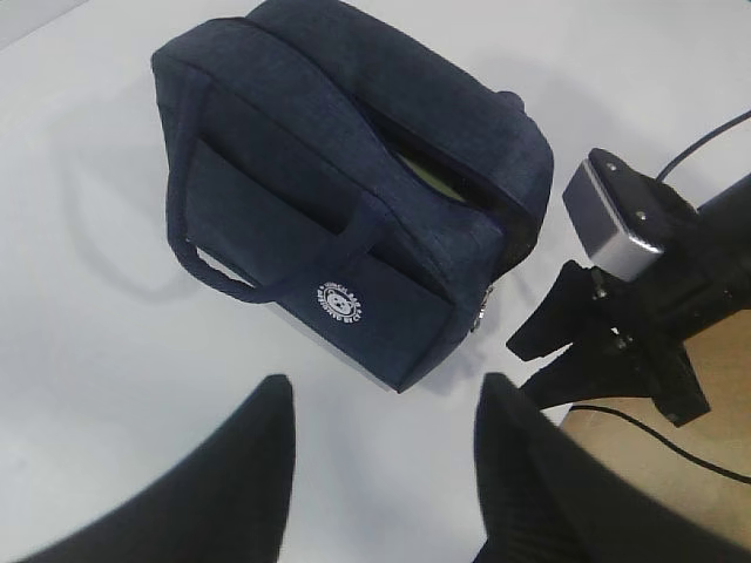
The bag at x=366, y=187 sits 14.9 cm from the gripper's fingertips.
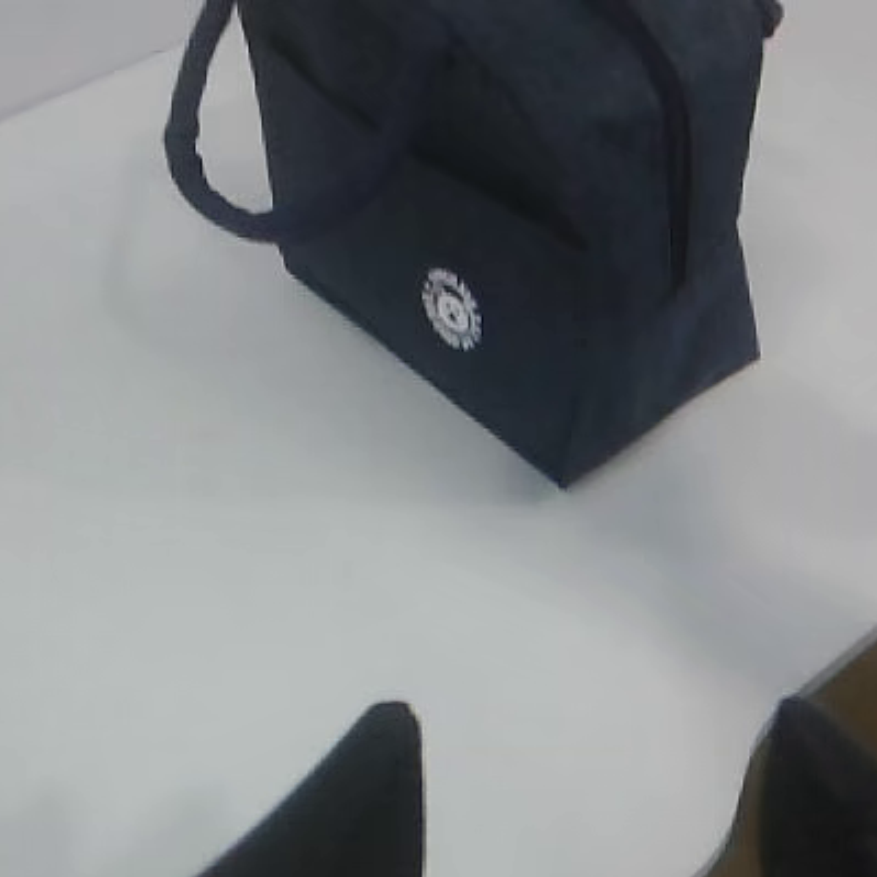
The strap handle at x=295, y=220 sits 31.5 cm from the gripper's fingertips.
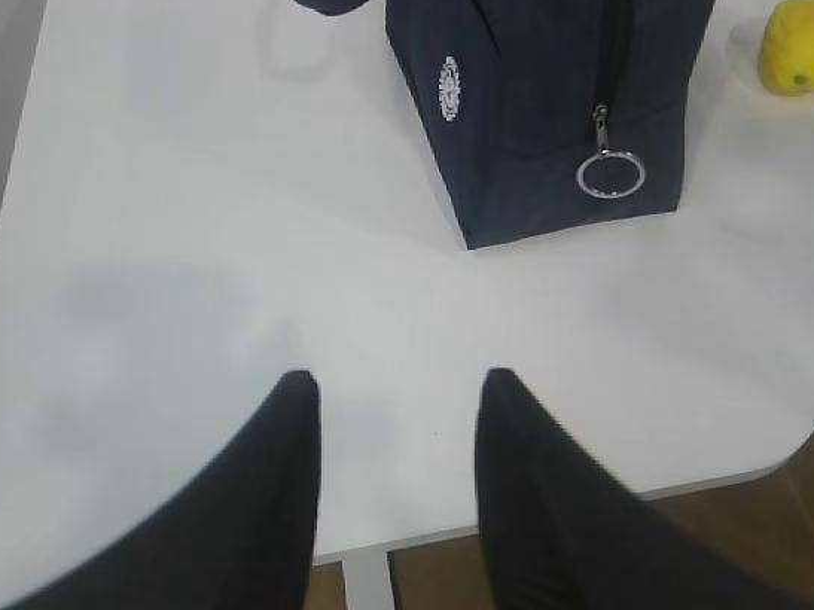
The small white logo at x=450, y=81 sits 31.4 cm from the gripper's fingertips.
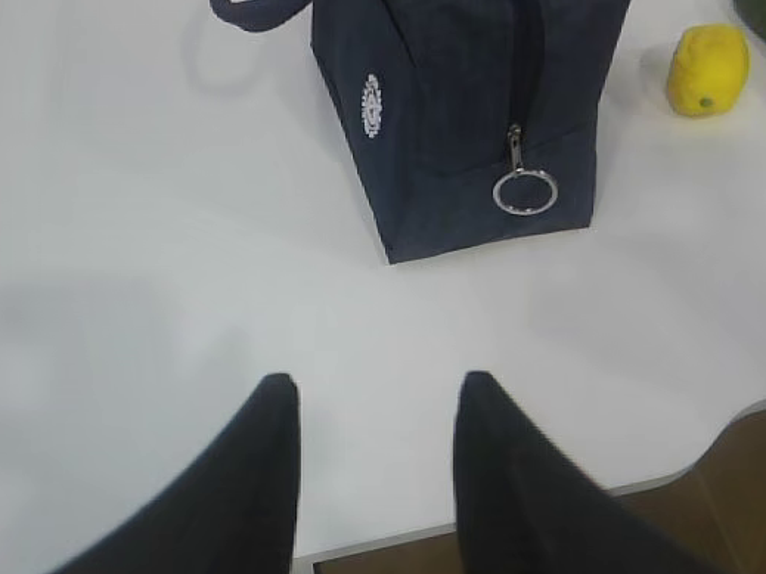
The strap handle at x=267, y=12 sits 29.1 cm from the gripper's fingertips.
